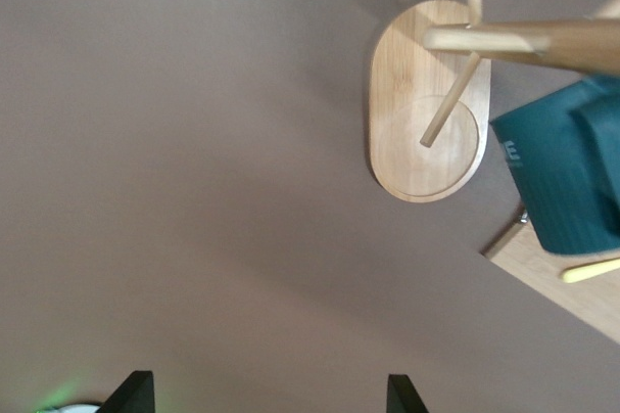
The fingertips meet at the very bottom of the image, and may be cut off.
| the cup at (x=564, y=171) horizontal side vs hand | right |
| approach-axis distance from the jaw tips to the cup at (x=564, y=171) | 6 centimetres |
| Hand cam up/down from the tool axis for the cup at (x=564, y=171) | up |
